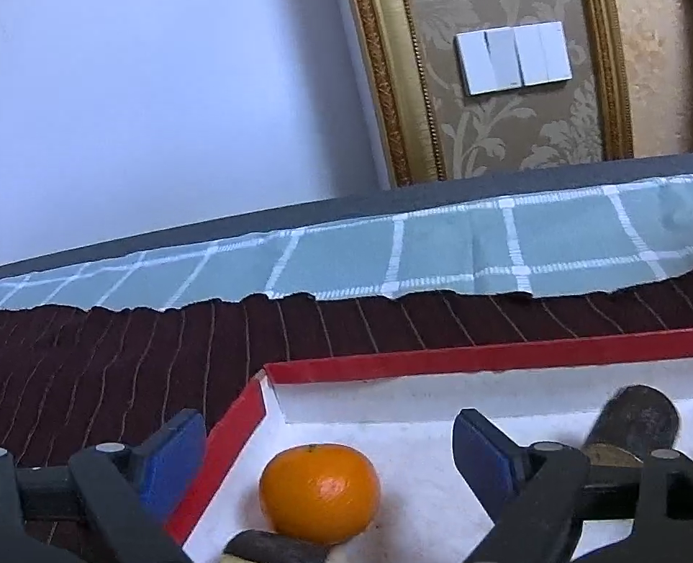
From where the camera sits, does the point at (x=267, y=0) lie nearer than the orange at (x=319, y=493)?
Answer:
no
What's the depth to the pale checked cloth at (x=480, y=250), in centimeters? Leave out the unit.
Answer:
38.4
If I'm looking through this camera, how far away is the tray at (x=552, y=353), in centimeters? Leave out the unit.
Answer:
21.0
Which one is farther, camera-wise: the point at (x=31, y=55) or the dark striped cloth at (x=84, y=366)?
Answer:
point at (x=31, y=55)
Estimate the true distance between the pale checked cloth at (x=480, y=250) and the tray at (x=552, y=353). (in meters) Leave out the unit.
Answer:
0.181
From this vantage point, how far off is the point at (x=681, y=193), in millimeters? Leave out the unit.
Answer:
375
